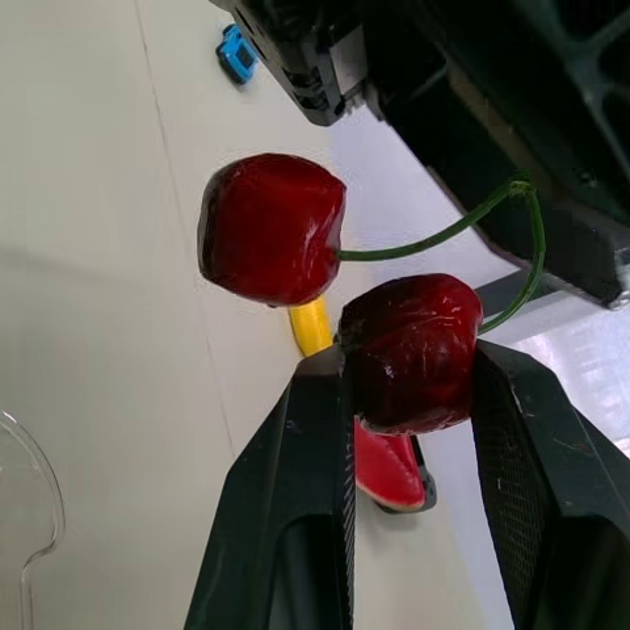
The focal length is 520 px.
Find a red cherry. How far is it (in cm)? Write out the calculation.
Pixel: (273, 209)
Opposite edges: (263, 301), (277, 155)
Size in the image = √((277 - 263)² + (301 - 155)²) = 147 px
True size ≈ 2.8 cm
Depth = focal length × true size / size in the image = 520 × 2.8 / 147 = 9.9 cm
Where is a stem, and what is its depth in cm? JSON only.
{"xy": [538, 232], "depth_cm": 10.0}
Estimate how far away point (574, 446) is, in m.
0.064
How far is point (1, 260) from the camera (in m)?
0.245
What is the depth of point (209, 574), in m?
0.056
